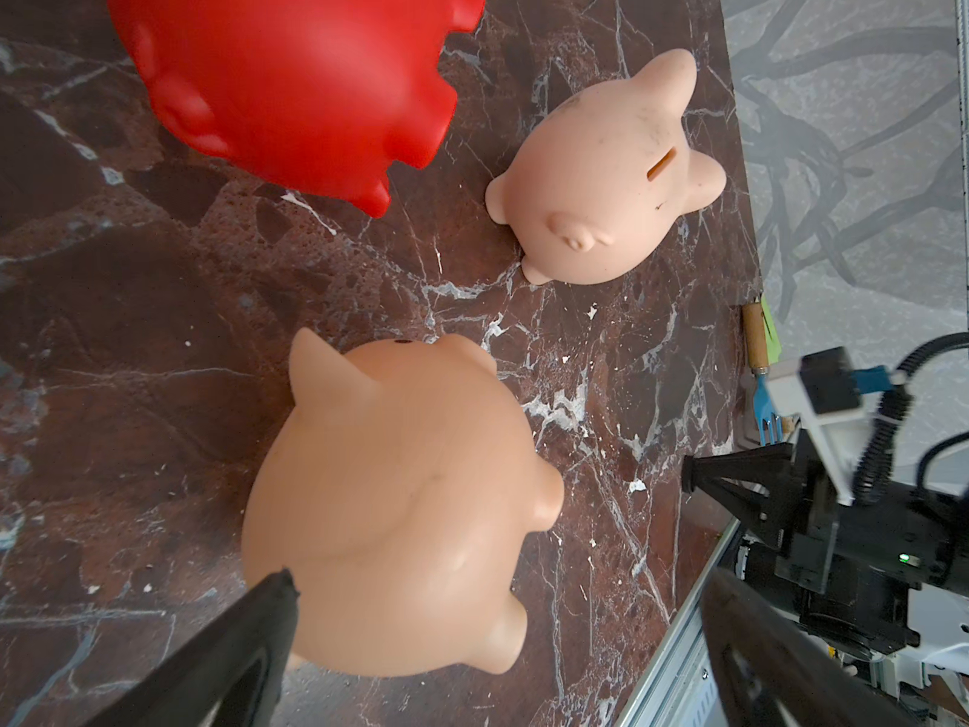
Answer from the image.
pointing line of jaws within 2 in of the red piggy bank at (302, 89)
(yes/no)
Answer:
no
pointing line of jaws within 2 in of the peach-tan plastic piggy bank at (605, 175)
(yes/no)
Answer:
no
Estimate the camera's range to the red piggy bank at (302, 89). [inches] Leave out the unit.
Answer:
4.7
Robot, how far forward along the gripper's pointing direction is the peach-tan plastic piggy bank at (605, 175) from your fingertips (inches)? Leave out the unit.
Answer:
6.3
